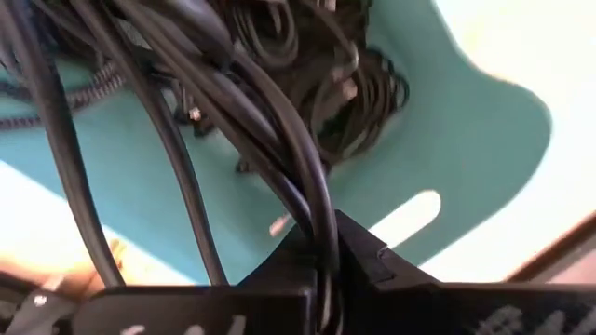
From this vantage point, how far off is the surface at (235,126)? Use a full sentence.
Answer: The range from the camera to the surface at (235,126) is 77 millimetres.
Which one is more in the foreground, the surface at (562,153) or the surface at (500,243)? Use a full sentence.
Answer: For the surface at (562,153) versus the surface at (500,243), closer to the camera is the surface at (562,153).
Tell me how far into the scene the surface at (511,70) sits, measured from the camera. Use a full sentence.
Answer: Measured from the camera, the surface at (511,70) is 250 millimetres away.
